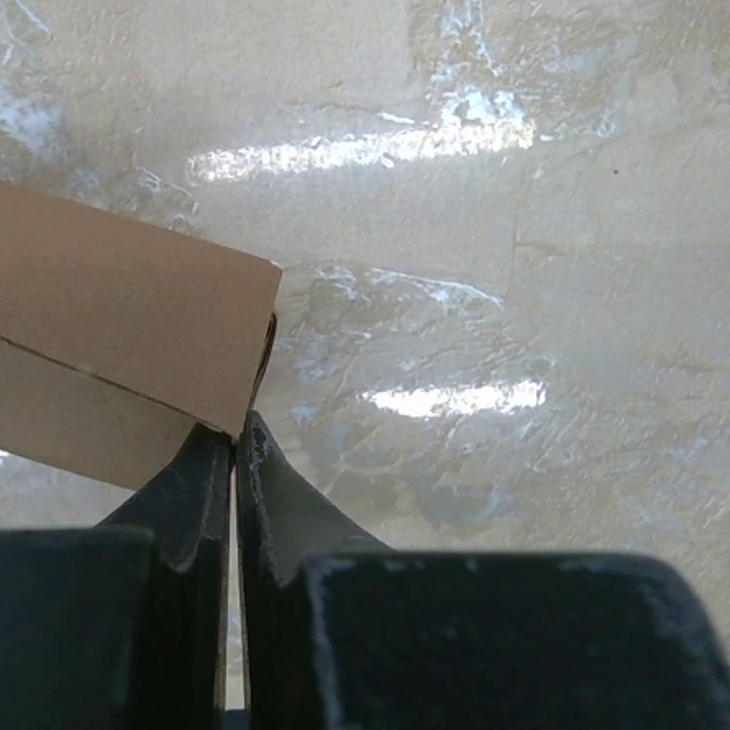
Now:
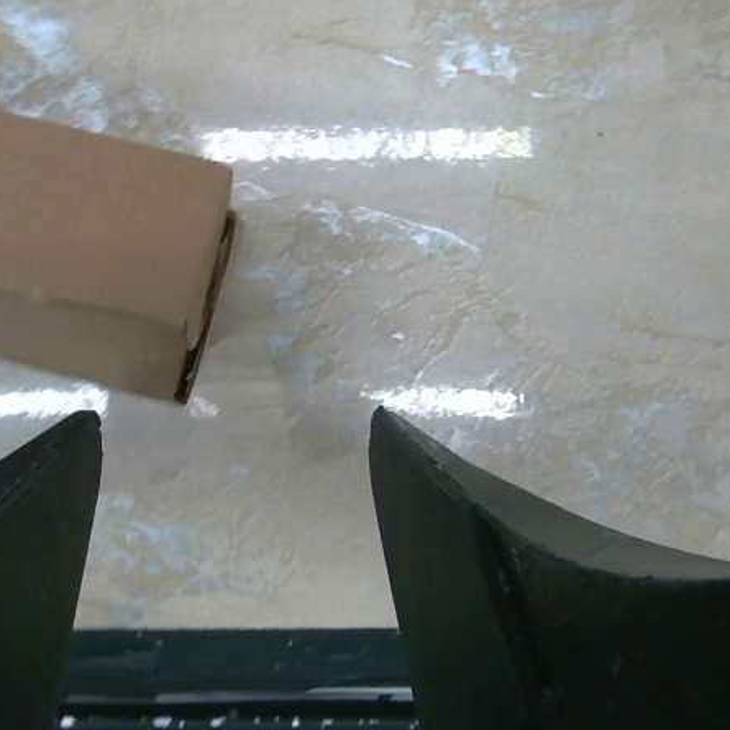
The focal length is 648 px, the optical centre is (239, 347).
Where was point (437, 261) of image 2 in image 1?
[458, 316]
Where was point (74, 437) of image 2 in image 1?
on the gripper
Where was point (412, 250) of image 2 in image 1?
[432, 307]
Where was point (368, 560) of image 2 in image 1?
hidden
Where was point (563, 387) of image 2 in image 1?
[602, 432]
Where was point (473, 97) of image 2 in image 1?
[480, 147]
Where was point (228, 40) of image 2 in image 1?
[223, 113]
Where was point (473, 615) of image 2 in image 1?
on the gripper
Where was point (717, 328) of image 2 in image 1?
out of view
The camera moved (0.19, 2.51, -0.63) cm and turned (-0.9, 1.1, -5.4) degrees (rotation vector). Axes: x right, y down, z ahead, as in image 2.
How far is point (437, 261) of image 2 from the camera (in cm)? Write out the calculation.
Same point in image 1: (458, 316)
Lens distortion: small
Corrected for the turn = (458, 316) rotated by (0.9, -1.1, 5.4) degrees = (447, 326)
Disparity in y = 326 - 261 = 65 px
Pixels from centre = 326 - 347 = -21 px
Depth = (focal length * move down - pixels from centre * move ahead) / disparity = (648 * 2.51 - (-21) * (-0.63)) / 65 = (1626.48 - 13.23) / 65 = 1613.25 / 65 = 24.8 cm
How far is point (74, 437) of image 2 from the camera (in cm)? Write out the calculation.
Same point in image 1: it moves with the camera, so can't triangulate
Depth ≈ 12.6 cm
